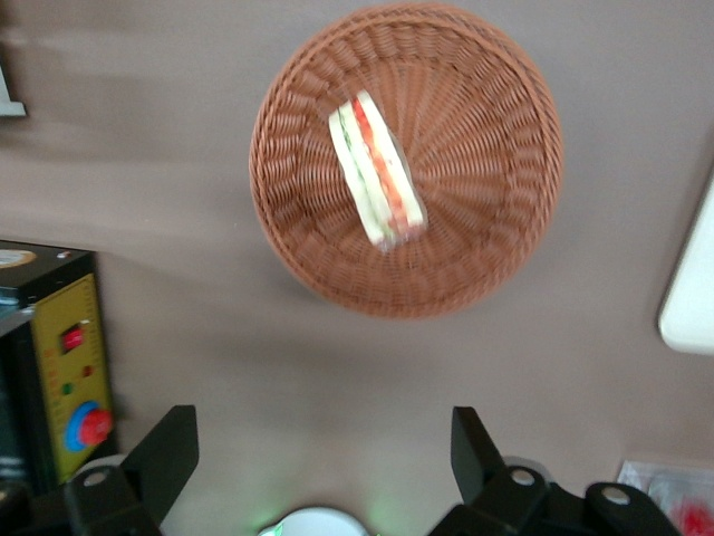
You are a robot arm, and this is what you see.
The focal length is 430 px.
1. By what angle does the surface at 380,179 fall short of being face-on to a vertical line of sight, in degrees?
42
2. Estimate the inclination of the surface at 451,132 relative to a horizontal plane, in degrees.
4
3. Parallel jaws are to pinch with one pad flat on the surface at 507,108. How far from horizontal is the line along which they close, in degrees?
28
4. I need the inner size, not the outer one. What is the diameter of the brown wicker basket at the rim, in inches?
11
